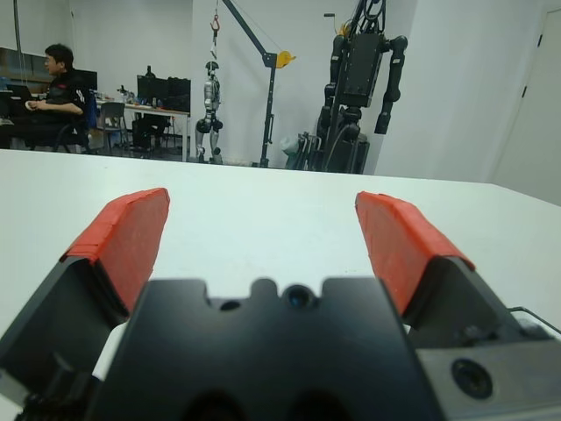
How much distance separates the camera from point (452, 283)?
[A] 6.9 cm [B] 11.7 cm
[A] 6.9 cm
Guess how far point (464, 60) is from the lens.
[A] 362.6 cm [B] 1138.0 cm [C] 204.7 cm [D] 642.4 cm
[C] 204.7 cm
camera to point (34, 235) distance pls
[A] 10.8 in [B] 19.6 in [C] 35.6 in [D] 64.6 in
[A] 10.8 in
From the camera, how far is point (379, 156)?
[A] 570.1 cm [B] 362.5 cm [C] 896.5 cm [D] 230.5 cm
[D] 230.5 cm
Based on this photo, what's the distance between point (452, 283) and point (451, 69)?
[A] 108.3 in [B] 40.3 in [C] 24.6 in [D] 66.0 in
[A] 108.3 in
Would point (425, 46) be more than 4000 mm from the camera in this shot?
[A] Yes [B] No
[B] No
